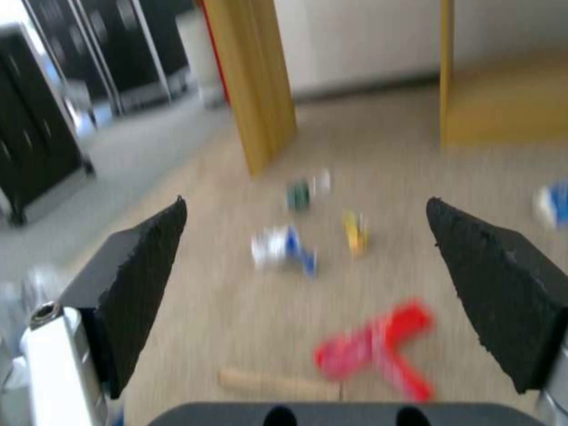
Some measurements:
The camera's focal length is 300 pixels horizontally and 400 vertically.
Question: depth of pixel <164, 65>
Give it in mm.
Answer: 2591

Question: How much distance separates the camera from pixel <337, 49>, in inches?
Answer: 56.0

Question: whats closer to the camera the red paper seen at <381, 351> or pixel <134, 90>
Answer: red paper seen at <381, 351>

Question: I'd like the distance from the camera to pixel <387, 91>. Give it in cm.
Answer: 141.6

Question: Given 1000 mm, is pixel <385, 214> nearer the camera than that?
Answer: Yep

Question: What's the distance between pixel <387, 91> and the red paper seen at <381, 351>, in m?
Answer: 1.161

